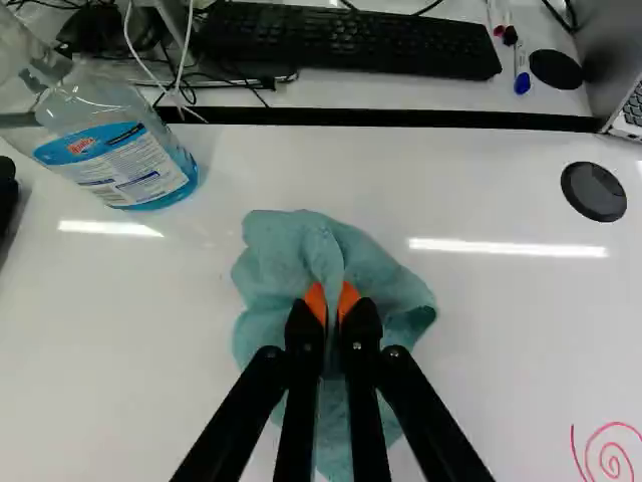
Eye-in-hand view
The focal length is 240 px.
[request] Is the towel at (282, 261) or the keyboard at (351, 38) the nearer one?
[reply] The towel is closest.
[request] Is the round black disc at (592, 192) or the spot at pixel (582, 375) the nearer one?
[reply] The spot at pixel (582, 375) is closest.
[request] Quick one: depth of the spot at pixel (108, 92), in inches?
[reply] 7.5 inches, roughly.
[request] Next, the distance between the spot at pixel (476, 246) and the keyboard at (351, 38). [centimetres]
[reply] Straight line: 33.7 centimetres.
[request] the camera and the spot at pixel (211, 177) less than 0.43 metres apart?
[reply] Yes
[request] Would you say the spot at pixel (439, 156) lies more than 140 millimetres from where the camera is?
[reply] Yes
